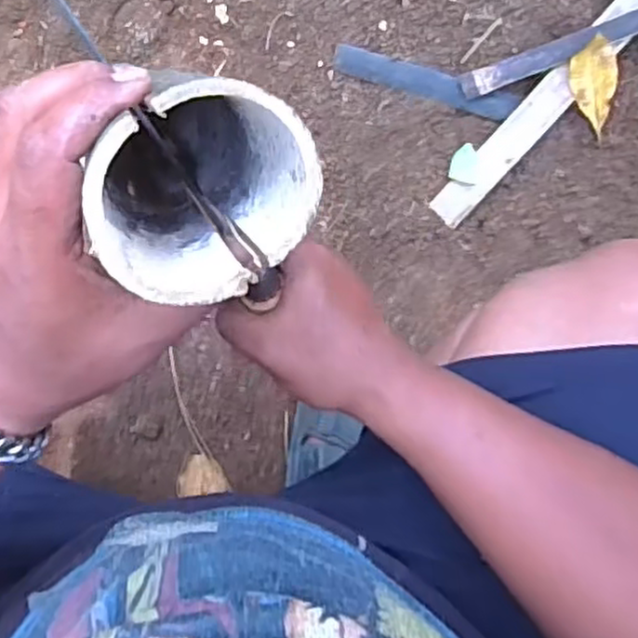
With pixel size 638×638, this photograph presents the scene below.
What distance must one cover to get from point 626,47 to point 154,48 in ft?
1.651

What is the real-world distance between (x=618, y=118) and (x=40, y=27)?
0.635 meters

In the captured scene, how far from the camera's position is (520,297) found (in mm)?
503

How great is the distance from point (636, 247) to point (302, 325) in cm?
23.7

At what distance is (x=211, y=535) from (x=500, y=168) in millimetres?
550

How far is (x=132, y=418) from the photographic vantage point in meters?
0.792

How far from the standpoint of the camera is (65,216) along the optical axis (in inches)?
8.78

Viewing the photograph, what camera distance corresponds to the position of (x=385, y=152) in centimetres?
79.0

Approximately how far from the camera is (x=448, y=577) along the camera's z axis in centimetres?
44.9

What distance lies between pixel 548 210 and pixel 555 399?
390 mm

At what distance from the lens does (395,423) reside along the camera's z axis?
1.339 feet

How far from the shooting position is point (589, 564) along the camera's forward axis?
1.207ft

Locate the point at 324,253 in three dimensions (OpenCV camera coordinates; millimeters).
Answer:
(0, -43, 427)

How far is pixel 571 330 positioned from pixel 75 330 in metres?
0.327

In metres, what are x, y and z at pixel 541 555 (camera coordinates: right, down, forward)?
(0.094, 0.098, 0.380)

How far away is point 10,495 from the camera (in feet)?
1.476

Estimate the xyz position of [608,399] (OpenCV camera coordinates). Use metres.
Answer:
(0.158, 0.036, 0.463)

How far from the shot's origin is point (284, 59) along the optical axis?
0.764m
